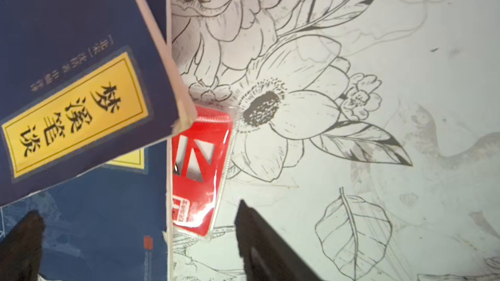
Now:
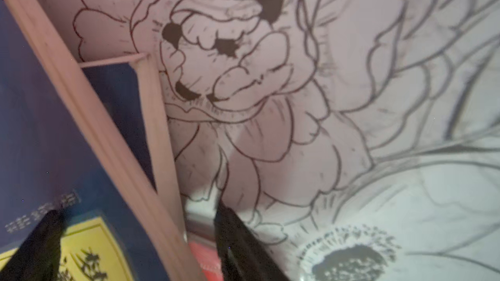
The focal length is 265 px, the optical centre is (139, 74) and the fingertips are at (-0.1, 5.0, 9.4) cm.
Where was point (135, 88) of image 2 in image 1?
out of view
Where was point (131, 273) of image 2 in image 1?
[142, 90]
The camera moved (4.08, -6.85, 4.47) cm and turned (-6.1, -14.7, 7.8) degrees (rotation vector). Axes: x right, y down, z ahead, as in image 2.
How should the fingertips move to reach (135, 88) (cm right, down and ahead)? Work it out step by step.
Match in image 1: out of view, so can't triangulate
Estimated depth ≈ 8.2 cm
Right of the camera = (x − centre x) × depth / focal length = (135 − 139) × 8.2 / 265 = -0.1 cm
Down from the camera = (y − centre y) × depth / focal length = (88 − 74) × 8.2 / 265 = 0.4 cm
From the fingertips = (right, down, depth) − fingertips = (-0.1, 0.4, 8.2) − (-0.1, 5.0, 9.4) = (0.0, -4.6, -1.2) cm
Between the fingers? no
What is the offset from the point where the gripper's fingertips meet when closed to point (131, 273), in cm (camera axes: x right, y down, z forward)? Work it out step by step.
Match in image 1: (142, 90)
Lens distortion: small
Corrected for the turn = (142, 90) rotated by (6.1, 14.7, -7.8) degrees = (212, 56)
Parallax in y = 56 − 273 = -217 px
Pixels from centre = 56 − 74 = -18 px
Depth = (focal length × move down − pixels from centre × move ahead) / parallax = (265 × (-6.85) − (-18) × 4.47) / (-217) = (-1815.25 − (-80.46)) / (-217) = -1734.79 / (-217) = 8.0 cm
Right of the camera ≈ -0.2 cm
Down from the camera ≈ 5.7 cm
From the fingertips = (right, down, depth) − fingertips = (-0.2, 5.7, 8.0) − (-0.1, 5.0, 9.4) = (-0.1, 0.7, -1.4) cm
Between the fingers? yes
